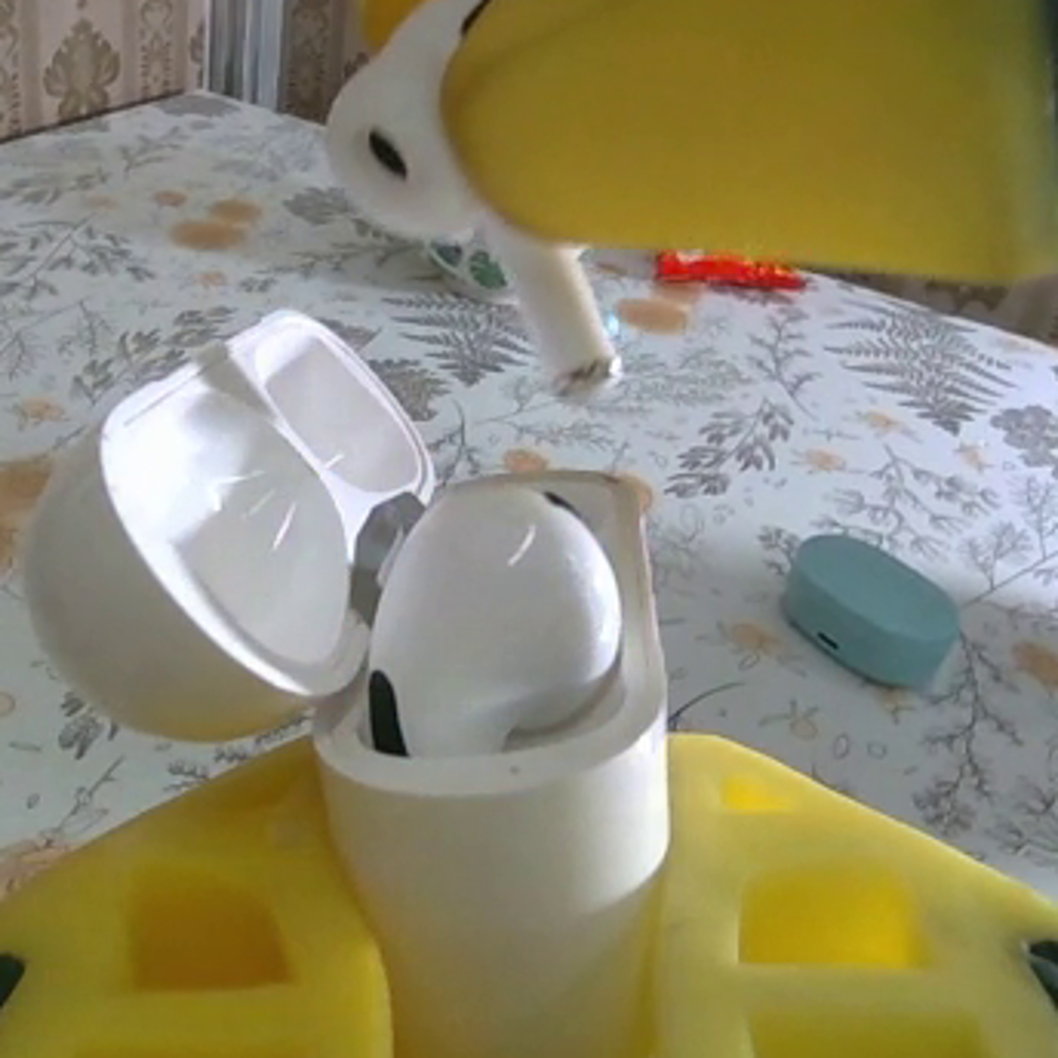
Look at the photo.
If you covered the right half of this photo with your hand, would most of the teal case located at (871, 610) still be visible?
no
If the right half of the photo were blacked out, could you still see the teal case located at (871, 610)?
no
